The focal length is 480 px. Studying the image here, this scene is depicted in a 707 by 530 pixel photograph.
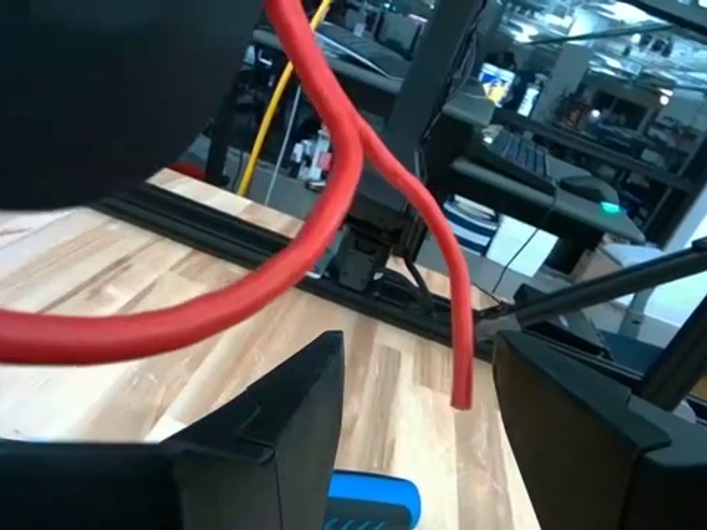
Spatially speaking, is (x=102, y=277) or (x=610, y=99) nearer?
(x=102, y=277)

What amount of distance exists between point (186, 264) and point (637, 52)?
11.359 ft

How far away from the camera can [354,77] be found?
849 mm

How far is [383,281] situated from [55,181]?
50.9 centimetres

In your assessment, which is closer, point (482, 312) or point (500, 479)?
point (500, 479)

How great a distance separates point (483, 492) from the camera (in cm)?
36.2

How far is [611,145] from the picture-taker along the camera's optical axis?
3210mm

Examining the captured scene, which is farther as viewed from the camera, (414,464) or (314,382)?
(414,464)

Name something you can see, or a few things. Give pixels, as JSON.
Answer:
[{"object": "red cord", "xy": [332, 221]}]

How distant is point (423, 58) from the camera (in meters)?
0.437

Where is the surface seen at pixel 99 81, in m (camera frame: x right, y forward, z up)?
(-0.025, 0.048, 0.018)

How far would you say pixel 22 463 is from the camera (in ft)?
0.115

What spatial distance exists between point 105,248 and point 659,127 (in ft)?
11.788

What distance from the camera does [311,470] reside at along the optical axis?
0.241 feet

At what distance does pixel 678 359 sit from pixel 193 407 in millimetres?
481

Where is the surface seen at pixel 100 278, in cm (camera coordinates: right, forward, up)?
(-22.8, 43.4, -1.3)

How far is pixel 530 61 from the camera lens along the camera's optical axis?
10.301 feet

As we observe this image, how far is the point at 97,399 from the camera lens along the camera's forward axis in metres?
0.323
